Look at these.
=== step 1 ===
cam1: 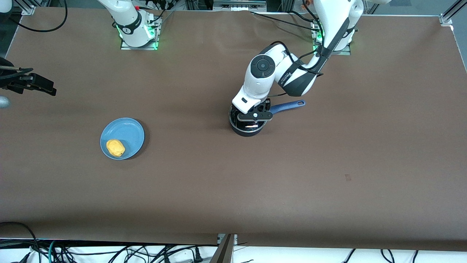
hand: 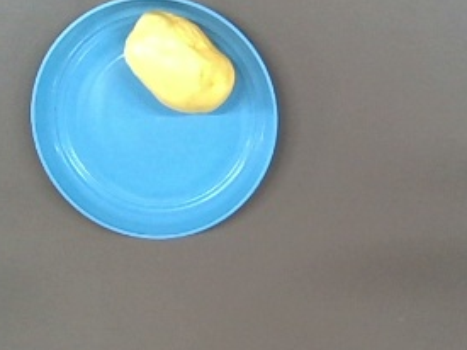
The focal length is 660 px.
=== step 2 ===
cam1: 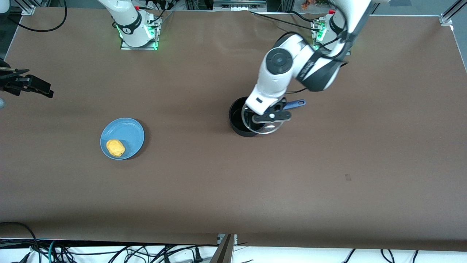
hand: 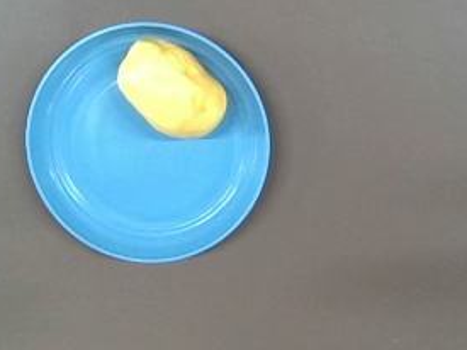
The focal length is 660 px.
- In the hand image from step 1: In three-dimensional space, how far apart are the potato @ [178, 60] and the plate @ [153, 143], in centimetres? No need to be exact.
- 9 centimeters
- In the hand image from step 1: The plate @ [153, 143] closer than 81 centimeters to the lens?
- yes
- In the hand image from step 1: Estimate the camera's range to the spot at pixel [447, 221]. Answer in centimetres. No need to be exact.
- 57 centimeters
